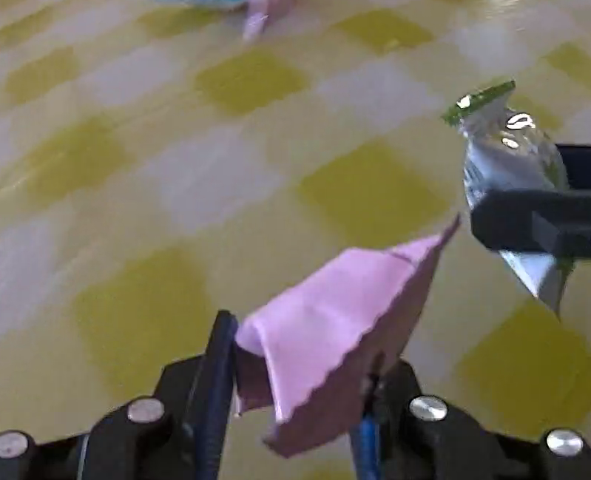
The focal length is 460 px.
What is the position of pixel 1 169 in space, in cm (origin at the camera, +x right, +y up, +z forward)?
(-17.5, 4.0, 22.9)

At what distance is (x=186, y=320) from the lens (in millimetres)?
178

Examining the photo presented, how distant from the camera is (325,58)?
28.2cm

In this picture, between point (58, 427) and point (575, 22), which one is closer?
point (58, 427)

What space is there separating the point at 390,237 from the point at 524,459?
13.8 centimetres

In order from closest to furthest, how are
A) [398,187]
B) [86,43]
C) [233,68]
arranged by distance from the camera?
[398,187]
[233,68]
[86,43]

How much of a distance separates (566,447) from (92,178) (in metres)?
0.233

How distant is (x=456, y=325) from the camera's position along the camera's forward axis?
176mm

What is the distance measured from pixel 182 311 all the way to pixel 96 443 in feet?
0.378

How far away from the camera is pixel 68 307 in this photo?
7.10 inches

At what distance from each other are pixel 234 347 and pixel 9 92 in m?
0.294

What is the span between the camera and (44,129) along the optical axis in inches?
9.78

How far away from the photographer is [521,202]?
0.116 metres

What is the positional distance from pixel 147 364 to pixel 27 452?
107 millimetres

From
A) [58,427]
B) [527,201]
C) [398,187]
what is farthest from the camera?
[398,187]

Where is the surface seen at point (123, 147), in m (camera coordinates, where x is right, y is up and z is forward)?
(-0.095, 0.050, 0.235)

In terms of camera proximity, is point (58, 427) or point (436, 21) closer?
point (58, 427)

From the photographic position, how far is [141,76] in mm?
274

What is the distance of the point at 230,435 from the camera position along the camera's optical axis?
153 mm

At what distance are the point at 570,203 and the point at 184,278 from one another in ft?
0.488

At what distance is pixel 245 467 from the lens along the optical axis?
0.478 ft

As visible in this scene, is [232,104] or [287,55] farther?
[287,55]

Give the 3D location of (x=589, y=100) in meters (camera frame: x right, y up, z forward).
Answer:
(0.209, 0.096, 0.263)
